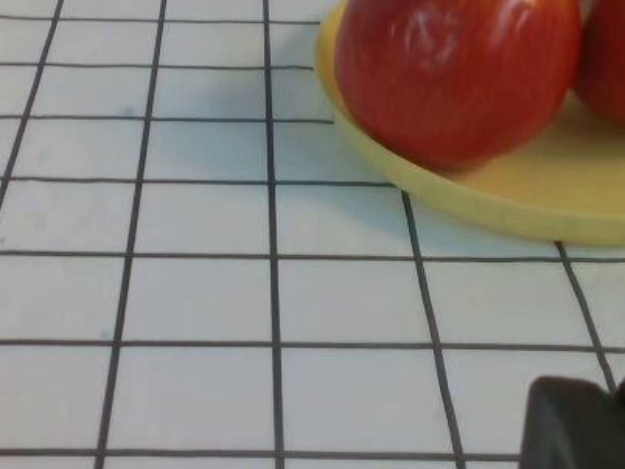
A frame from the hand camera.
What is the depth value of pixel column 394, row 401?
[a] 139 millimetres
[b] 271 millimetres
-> b
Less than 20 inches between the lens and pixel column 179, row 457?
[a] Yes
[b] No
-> a
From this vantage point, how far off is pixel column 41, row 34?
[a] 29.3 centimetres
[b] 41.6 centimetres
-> b
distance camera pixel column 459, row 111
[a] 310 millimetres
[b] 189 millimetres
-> a
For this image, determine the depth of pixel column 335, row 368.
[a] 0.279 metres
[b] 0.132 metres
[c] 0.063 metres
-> a
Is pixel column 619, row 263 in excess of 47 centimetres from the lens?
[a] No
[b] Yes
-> a
